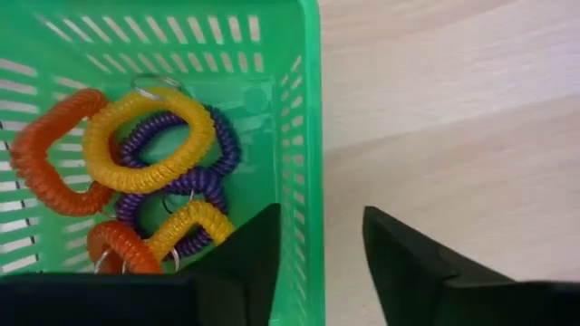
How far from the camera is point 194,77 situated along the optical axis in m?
0.148

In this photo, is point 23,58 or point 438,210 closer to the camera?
point 23,58

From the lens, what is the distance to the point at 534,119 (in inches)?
6.58

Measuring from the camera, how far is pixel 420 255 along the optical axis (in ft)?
0.224

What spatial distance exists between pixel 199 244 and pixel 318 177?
7.9 cm

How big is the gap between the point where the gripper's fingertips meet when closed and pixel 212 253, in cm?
5.0

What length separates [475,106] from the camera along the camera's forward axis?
16.4 centimetres

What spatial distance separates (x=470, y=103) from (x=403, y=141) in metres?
0.045

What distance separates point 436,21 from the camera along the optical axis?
163 millimetres

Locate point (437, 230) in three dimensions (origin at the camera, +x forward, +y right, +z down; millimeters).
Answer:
(163, 81, 36)

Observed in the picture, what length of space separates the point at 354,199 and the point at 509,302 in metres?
0.116

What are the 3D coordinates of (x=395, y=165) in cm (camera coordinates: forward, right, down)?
(16.1, 5.6, -0.1)

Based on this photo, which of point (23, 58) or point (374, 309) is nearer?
point (23, 58)

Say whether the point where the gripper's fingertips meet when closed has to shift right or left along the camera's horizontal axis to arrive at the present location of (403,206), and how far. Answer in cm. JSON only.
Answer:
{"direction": "right", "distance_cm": 5.1}

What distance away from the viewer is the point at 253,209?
15.3cm

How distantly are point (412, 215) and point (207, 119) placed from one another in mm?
119

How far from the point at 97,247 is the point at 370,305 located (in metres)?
0.140

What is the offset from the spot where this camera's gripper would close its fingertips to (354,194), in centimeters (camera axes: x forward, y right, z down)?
(4.9, 2.4, -0.4)

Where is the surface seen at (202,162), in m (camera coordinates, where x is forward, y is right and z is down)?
(0.149, -0.046, -0.002)

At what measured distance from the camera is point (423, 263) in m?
0.065

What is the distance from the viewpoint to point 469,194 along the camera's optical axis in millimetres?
164

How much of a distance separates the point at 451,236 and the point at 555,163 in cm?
7.5

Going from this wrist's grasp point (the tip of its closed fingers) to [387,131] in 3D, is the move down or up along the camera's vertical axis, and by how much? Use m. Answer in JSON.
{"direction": "up", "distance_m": 0.038}

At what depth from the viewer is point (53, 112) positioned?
4.63 inches

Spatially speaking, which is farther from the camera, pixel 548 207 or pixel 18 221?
pixel 548 207
